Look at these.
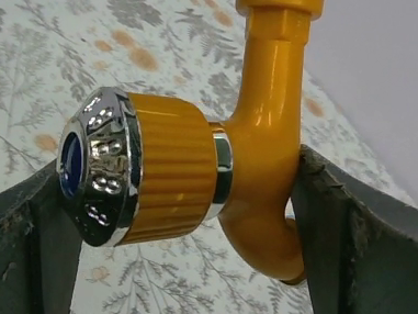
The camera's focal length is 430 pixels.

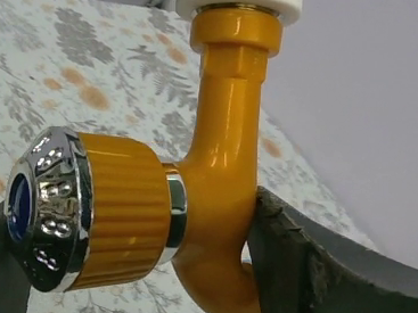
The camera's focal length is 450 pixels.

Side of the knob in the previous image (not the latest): left.
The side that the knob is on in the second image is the left.
